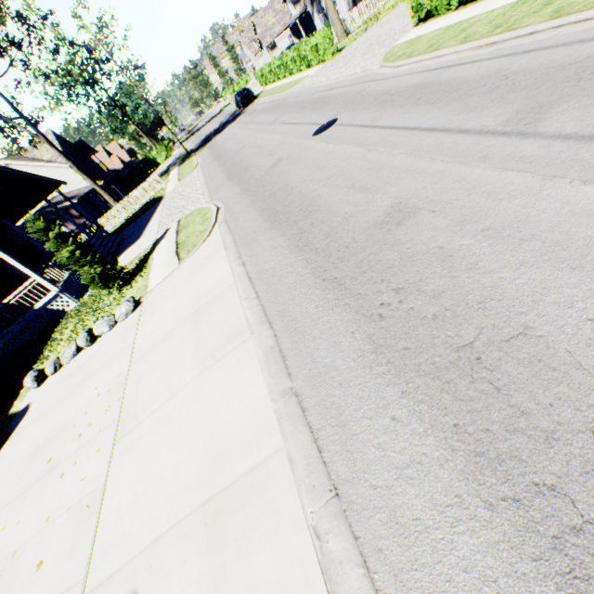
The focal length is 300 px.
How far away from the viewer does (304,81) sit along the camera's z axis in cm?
2217

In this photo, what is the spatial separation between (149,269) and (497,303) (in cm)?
1131

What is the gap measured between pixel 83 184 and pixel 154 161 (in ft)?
48.6

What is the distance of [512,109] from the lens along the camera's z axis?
542 centimetres

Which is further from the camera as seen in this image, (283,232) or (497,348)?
(283,232)

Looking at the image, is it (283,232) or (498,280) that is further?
(283,232)

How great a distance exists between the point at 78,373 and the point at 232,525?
7852 millimetres

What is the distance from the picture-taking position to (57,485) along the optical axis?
18.1 feet

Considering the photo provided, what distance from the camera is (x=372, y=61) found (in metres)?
14.0

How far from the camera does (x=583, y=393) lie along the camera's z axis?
7.74 ft

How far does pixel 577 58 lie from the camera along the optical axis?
212 inches

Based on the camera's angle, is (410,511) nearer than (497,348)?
Yes

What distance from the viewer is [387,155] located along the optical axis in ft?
22.8

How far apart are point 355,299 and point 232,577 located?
3430 mm

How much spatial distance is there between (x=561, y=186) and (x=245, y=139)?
19455 millimetres

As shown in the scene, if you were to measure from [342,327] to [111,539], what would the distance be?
13.9 feet

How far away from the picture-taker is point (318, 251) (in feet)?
19.1

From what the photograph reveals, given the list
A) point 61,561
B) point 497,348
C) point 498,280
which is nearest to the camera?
point 497,348

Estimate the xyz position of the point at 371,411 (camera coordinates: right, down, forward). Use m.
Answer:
(0.80, 1.23, 3.19)

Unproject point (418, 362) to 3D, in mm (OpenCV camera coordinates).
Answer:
(1333, 720, 3268)

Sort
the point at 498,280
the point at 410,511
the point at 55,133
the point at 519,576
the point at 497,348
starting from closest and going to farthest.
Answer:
the point at 519,576 → the point at 410,511 → the point at 497,348 → the point at 498,280 → the point at 55,133

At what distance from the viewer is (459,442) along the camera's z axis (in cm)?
259

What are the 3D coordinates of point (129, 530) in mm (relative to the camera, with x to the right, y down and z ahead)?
(-2202, 3069, 3904)
